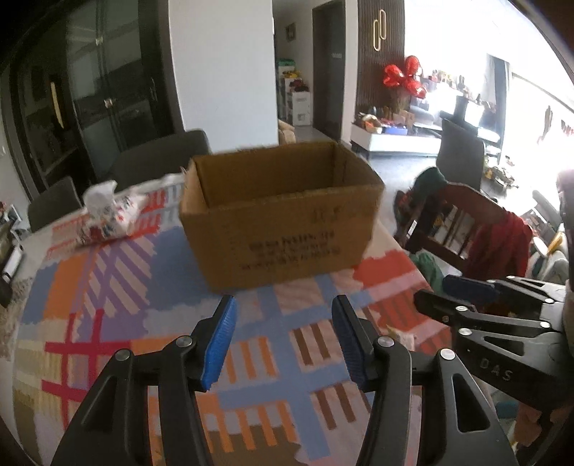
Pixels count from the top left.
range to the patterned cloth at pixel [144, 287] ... 315 mm
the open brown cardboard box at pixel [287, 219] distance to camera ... 231 mm
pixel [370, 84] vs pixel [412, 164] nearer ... pixel [370, 84]
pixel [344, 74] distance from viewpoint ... 1965 mm
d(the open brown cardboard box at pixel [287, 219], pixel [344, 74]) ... 2720 mm
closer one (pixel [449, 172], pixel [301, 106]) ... pixel [449, 172]
